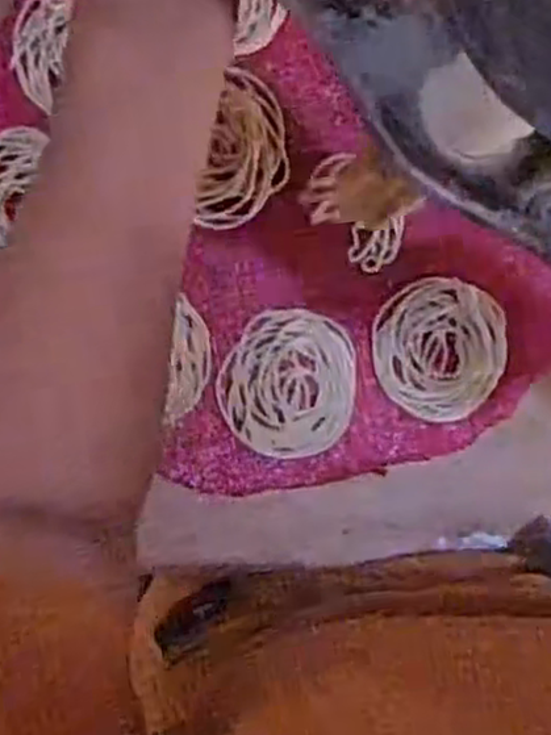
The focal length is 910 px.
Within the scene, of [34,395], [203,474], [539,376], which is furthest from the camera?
[539,376]

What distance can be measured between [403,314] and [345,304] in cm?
3.3

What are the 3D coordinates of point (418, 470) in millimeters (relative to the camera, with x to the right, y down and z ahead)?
(78, 56, 498)

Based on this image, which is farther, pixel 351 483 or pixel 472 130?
pixel 351 483

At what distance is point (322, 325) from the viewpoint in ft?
1.574

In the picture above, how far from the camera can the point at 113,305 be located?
36.7 centimetres

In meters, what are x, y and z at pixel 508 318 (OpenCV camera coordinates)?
(0.130, -0.027, 0.504)

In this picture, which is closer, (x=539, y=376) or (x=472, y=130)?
(x=472, y=130)

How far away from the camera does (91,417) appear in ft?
1.219

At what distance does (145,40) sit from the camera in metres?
0.339

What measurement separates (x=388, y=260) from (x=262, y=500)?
14.4 cm

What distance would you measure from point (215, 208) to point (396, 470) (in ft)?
0.560

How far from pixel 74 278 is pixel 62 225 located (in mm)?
21

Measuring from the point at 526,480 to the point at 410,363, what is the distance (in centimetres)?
9.8

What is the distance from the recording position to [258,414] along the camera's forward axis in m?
0.473

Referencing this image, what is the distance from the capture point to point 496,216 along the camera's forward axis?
1.090 ft

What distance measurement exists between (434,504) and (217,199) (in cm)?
20.3

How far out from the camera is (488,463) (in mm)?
511

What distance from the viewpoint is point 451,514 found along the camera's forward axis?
50.3 centimetres

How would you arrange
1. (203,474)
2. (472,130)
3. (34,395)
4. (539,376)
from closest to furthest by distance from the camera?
(472,130) → (34,395) → (203,474) → (539,376)

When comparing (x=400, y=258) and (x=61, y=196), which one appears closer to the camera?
(x=61, y=196)

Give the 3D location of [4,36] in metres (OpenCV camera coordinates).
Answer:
(-0.133, -0.162, 0.437)

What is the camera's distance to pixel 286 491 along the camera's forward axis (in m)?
0.477
